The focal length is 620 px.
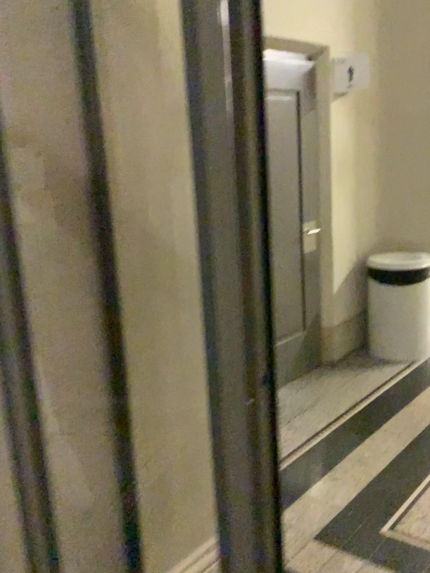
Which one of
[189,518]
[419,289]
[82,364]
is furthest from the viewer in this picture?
[419,289]

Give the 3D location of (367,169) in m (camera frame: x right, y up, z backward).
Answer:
(1.16, 0.89, -4.64)

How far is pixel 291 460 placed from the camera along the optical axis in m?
3.15

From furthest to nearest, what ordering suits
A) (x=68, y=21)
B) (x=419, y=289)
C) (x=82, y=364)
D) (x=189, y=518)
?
(x=419, y=289), (x=189, y=518), (x=82, y=364), (x=68, y=21)

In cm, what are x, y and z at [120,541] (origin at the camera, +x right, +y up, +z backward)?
(-27, -73, -179)

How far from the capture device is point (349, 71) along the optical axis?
167 inches

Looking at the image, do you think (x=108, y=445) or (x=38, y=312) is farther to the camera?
(x=108, y=445)

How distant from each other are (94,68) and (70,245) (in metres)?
0.45

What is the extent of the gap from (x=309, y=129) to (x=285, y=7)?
749 mm

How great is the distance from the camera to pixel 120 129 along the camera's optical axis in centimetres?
168

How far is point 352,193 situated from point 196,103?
356 centimetres

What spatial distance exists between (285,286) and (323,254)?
380mm

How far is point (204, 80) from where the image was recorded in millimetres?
1101

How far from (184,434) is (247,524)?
687mm

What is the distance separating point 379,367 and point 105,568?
3.03 m

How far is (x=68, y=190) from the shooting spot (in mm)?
1496

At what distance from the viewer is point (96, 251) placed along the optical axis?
158 centimetres

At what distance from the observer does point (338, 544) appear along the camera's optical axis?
8.10 ft

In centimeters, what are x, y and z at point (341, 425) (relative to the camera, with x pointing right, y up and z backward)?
(72, -79, -351)

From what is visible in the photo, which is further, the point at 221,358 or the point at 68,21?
the point at 68,21

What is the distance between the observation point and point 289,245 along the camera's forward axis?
4.03 m

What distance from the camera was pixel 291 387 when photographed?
4.15m

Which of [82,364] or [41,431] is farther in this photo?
[82,364]
